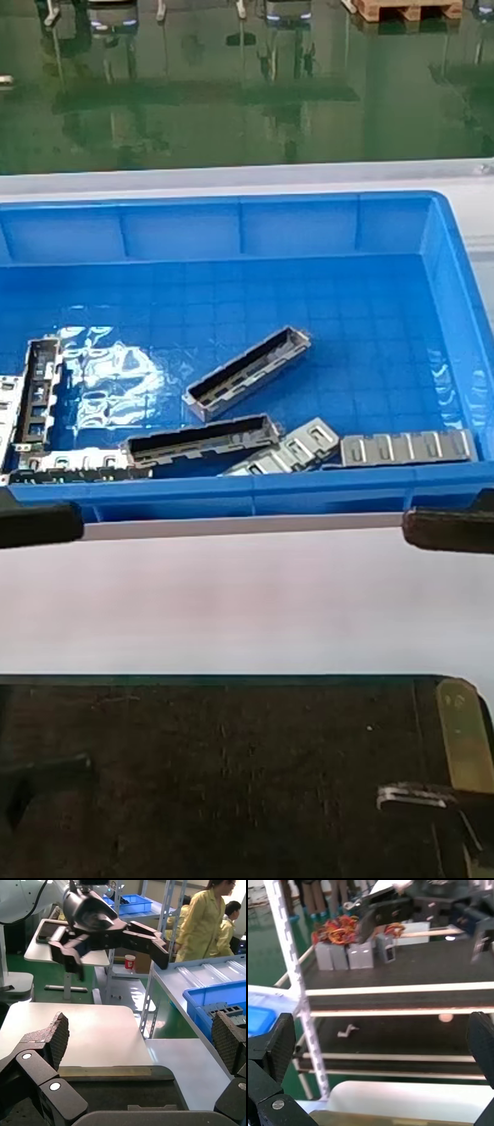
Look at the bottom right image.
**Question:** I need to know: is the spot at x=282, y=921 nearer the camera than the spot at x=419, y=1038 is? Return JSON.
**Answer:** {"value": true}

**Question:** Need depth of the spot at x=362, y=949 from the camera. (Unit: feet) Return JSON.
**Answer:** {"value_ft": 4.8}

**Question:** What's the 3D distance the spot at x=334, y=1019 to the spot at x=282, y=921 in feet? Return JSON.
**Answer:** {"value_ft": 3.9}

